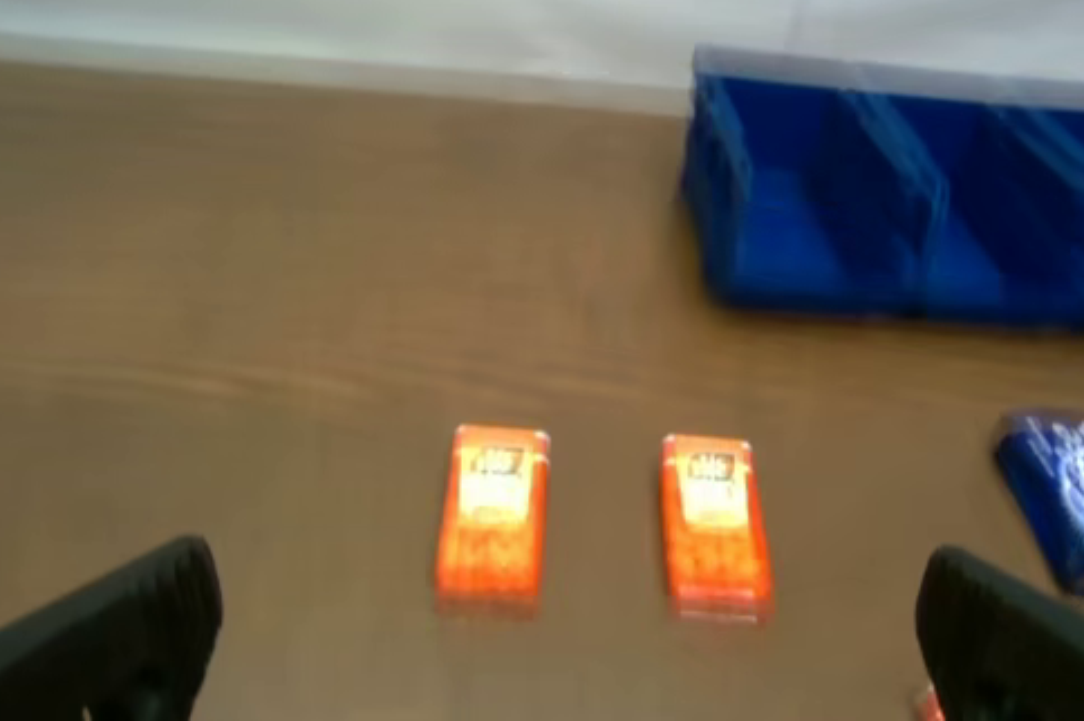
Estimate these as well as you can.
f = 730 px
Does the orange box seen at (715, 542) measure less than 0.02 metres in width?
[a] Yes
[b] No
b
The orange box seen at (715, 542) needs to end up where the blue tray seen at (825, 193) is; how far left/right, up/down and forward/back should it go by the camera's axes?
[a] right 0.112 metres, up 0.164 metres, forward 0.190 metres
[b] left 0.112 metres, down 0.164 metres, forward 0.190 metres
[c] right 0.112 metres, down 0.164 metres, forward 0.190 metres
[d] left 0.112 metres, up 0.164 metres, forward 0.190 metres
a
